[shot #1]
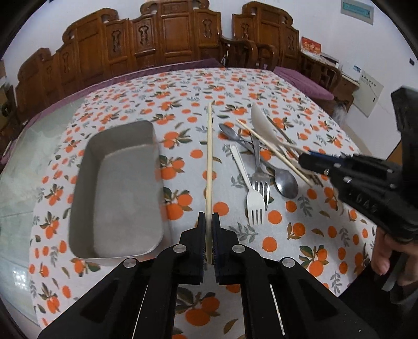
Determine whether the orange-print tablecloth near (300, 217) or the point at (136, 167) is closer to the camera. the orange-print tablecloth near (300, 217)
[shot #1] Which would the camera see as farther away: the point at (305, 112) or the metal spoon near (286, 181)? the point at (305, 112)
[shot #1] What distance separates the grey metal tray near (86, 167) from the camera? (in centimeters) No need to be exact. 20 cm
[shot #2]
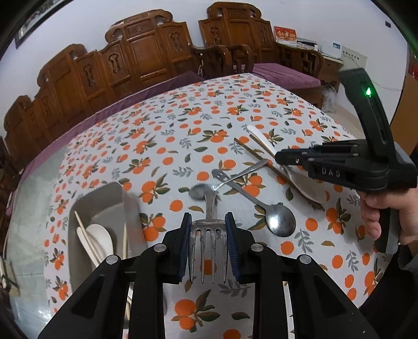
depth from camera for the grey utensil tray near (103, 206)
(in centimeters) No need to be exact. 24 cm
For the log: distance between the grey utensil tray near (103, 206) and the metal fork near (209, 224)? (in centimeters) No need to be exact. 22 cm
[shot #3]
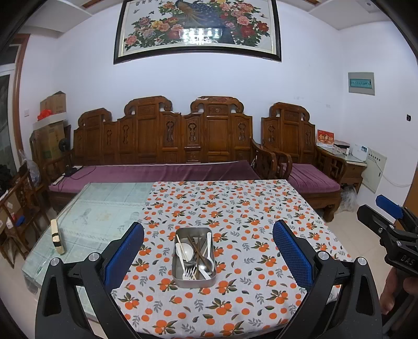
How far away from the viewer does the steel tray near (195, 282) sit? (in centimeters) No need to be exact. 36 cm
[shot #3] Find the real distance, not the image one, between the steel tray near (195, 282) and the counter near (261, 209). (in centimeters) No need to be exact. 48 cm
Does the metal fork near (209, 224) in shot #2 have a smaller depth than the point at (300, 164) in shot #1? yep
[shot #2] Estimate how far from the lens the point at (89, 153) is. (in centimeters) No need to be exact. 38 cm
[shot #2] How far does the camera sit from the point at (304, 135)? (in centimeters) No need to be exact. 31 cm
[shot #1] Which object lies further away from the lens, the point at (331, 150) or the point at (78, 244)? the point at (331, 150)
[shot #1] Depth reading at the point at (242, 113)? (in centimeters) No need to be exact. 35 cm
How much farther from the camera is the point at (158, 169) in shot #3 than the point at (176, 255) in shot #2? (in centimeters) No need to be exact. 133 cm
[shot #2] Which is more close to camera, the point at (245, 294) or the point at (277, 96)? the point at (245, 294)
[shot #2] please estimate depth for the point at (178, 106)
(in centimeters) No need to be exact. 46 cm
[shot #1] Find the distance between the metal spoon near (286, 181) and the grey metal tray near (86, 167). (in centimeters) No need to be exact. 32 cm
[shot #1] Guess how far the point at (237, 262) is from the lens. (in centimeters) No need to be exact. 7 cm
